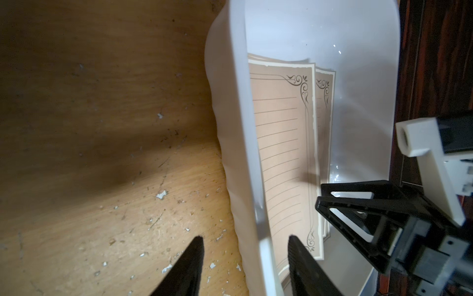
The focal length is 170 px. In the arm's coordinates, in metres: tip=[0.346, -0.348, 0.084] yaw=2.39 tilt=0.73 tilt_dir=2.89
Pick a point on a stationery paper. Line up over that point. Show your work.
Stationery paper: pixel (278, 153)
Going straight down, the gripper lands at: (195, 201)
Offset right in the image ≈ 0.099 m
Offset up in the image ≈ 0.031 m
Image right, in the arm's axes = (cos(yaw), sin(yaw)) = (cos(2.39), sin(2.39)) = (-0.731, 0.683)
Image up, in the arm's axes = (-sin(yaw), cos(yaw)) = (-0.683, -0.731)
Move = offset right * image right + offset up * image up = 0.099 * (-0.731, 0.683) + 0.031 * (-0.683, -0.731) = (-0.094, 0.045) m
New position = tip + move = (0.346, -0.348) + (-0.094, 0.045) = (0.252, -0.303) m
Length of the move = sqrt((-0.094)^2 + 0.045^2) = 0.104 m
Lined up to begin with (within 0.02 m)? 0.104 >= 0.02, so no
